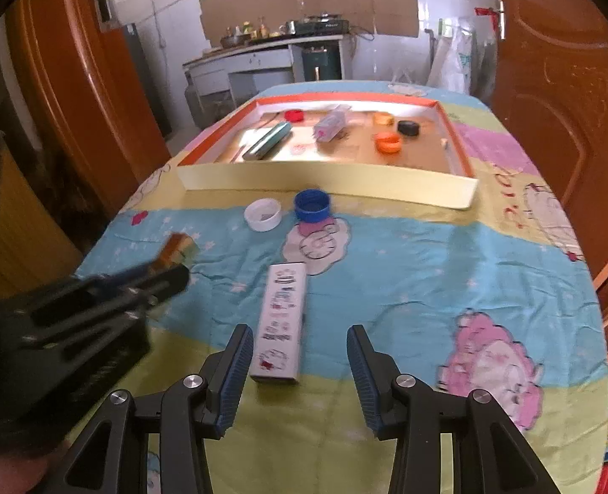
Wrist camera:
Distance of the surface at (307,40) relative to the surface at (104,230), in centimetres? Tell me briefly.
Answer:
Looks like 158.8 centimetres.
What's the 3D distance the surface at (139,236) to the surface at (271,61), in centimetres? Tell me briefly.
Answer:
I'd say 168.9 centimetres.
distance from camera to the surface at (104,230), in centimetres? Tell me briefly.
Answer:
Around 27.2 centimetres.
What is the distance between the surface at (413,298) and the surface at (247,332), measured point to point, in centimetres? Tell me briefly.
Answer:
It's about 10.2 centimetres.
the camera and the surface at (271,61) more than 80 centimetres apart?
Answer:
Yes
